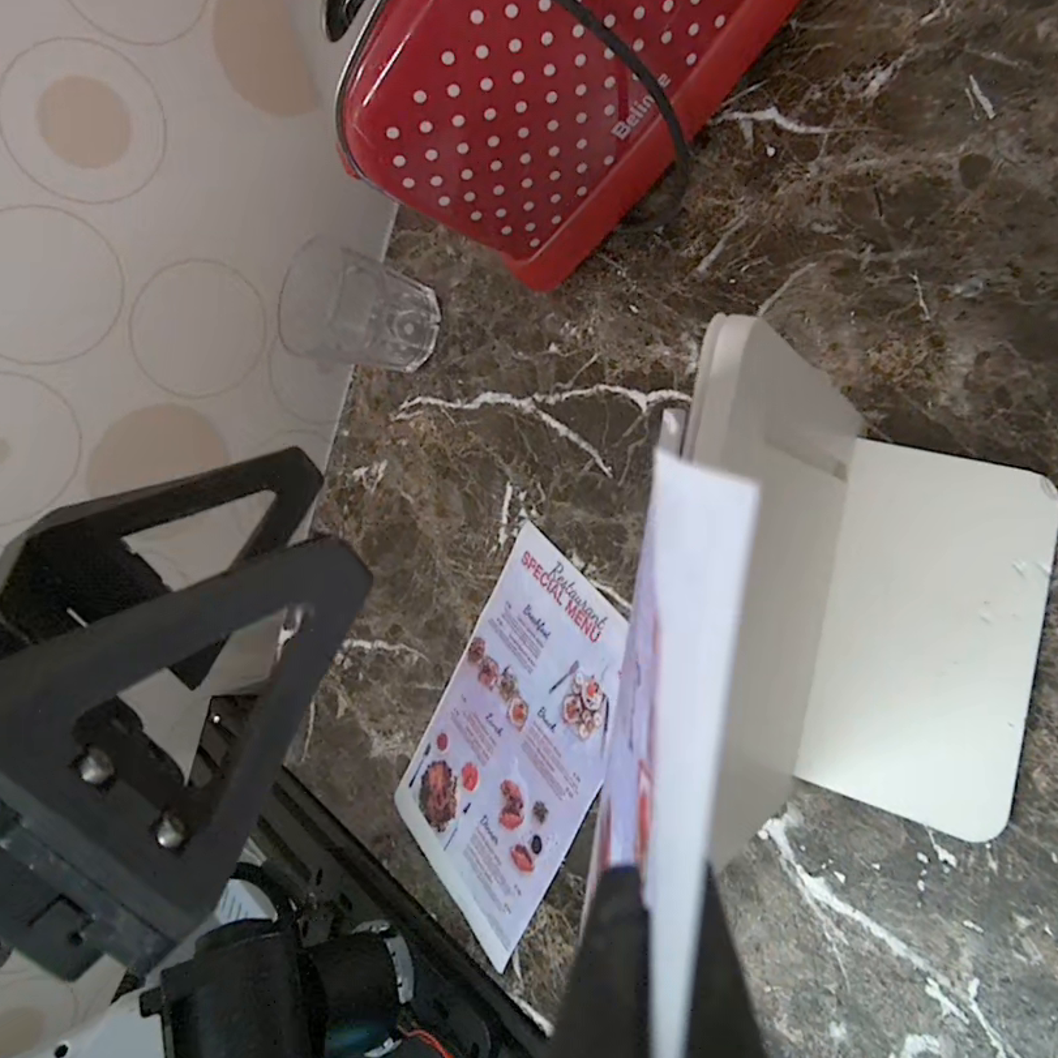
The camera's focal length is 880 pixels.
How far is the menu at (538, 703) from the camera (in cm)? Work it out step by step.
Actual size ≈ 20.7 cm
Edge pixels: (450, 889), (594, 585)
Size in pixels = sqrt((594 - 450)^2 + (889 - 585)^2) = 336 px
Depth = focal length * actual size / size in pixels = 880 * 20.7 / 336 = 54.2 cm
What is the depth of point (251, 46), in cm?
69.0
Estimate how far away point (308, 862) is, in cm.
63.1
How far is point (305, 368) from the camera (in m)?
0.774
